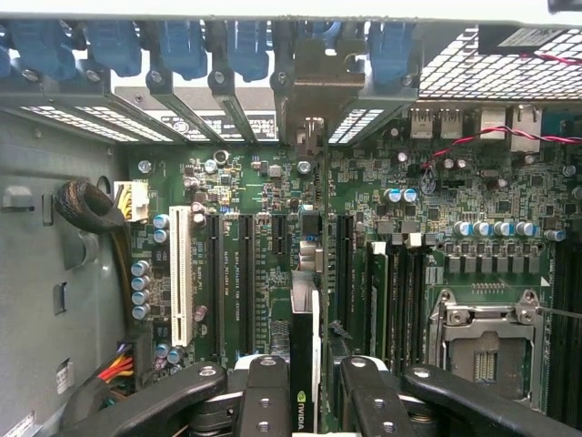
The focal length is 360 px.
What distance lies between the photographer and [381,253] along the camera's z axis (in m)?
0.208

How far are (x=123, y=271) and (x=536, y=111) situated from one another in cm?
25.9

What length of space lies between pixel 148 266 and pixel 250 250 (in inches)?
2.60

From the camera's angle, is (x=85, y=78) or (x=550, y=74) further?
(x=550, y=74)

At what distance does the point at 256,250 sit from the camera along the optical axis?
229 millimetres

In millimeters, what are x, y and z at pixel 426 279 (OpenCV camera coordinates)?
(88, 36, 231)

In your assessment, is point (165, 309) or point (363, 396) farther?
point (165, 309)

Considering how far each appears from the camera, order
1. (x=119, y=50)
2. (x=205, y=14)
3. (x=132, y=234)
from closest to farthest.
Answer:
(x=205, y=14) < (x=119, y=50) < (x=132, y=234)

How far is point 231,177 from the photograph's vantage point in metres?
0.226

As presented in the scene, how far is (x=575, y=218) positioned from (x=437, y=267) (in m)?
0.095

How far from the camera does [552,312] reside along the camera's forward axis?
0.767 feet

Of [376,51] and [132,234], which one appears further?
[132,234]

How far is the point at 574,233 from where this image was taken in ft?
0.744

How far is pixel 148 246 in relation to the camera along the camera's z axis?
0.227 meters

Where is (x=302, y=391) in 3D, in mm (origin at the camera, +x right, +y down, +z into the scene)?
(4, 56, 119)

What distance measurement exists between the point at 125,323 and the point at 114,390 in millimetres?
48

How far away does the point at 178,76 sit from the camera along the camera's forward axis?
0.374 feet

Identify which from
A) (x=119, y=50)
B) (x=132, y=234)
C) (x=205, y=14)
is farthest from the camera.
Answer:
(x=132, y=234)

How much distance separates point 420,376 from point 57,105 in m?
0.149

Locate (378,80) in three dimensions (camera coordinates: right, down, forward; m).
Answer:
(0.028, -0.045, 0.114)

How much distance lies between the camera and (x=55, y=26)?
0.102m

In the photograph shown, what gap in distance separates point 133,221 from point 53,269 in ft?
0.167

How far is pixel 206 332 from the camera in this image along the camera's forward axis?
0.231 meters
